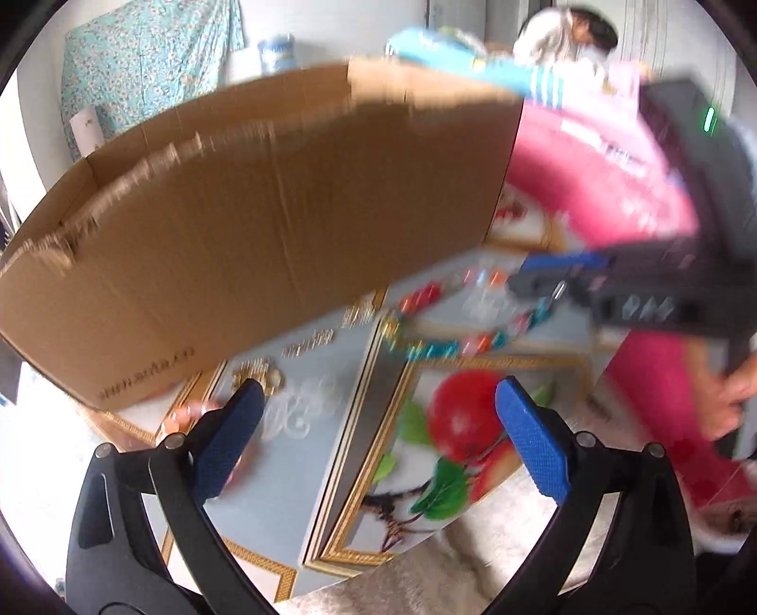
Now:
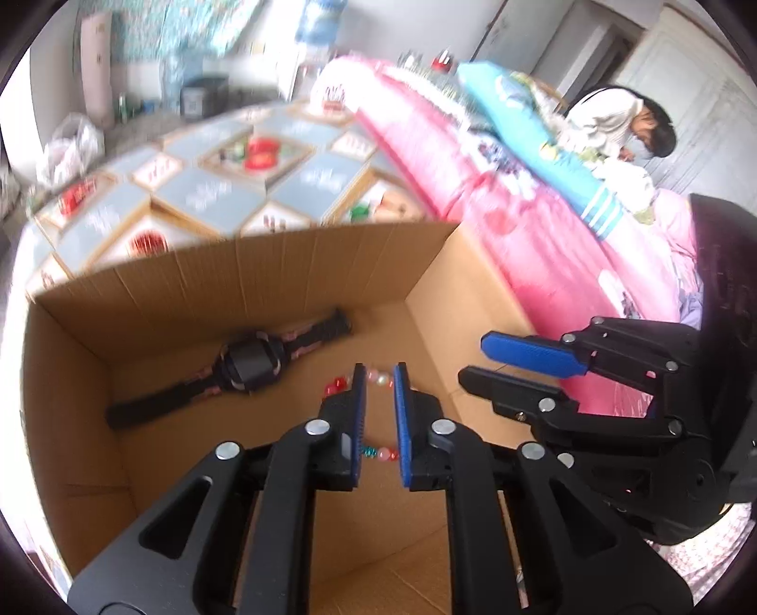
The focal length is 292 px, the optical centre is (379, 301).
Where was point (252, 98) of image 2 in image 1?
hidden
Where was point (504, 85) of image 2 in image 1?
[426, 37]
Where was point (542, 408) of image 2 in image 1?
moved
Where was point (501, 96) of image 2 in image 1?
[427, 44]
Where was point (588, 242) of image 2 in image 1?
[543, 111]
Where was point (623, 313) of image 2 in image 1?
[600, 145]
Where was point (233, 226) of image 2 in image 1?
hidden
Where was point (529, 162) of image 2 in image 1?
hidden
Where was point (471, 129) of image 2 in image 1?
hidden
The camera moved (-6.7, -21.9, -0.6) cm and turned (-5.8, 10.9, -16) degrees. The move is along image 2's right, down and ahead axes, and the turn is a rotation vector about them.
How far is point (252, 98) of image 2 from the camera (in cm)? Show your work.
Same point in image 1: hidden, so can't triangulate
Depth by eye ≈ 135.5 cm
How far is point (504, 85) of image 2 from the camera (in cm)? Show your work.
Same point in image 1: (426, 37)
Lens distortion: too large to triangulate
Depth by eye ≈ 51.9 cm
